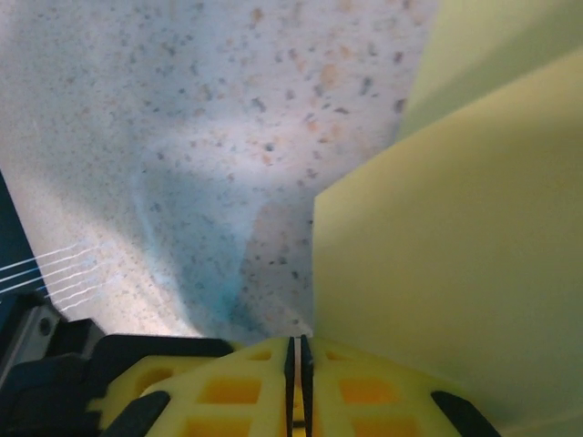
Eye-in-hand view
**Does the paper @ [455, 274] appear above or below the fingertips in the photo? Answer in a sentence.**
The paper @ [455, 274] appears above the fingertips in the photo.

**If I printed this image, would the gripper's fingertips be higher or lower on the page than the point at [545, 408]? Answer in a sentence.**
The gripper's fingertips are higher in the image.

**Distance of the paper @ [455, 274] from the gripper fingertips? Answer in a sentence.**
The fingertips are 4.9 cm from the paper @ [455, 274].

